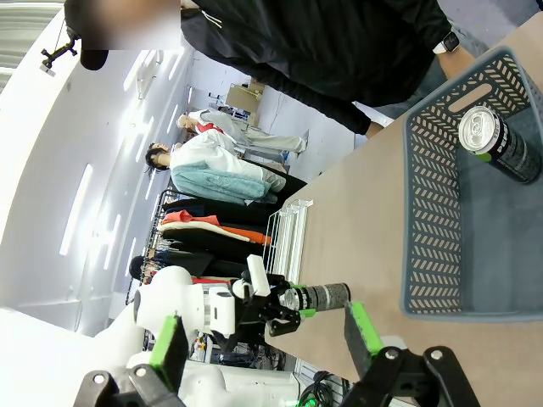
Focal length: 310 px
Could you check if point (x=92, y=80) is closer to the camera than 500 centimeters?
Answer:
yes
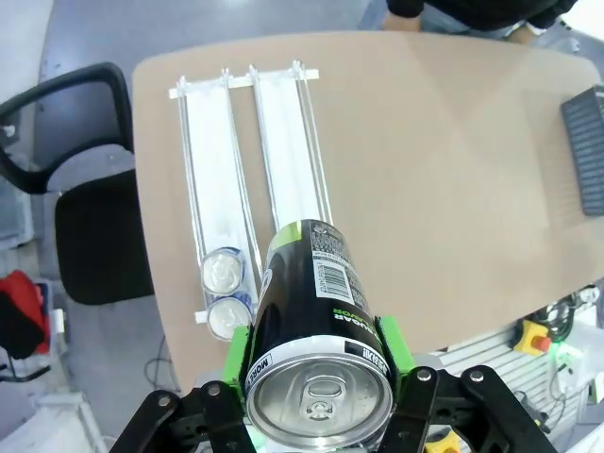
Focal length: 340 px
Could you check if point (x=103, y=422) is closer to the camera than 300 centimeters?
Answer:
yes
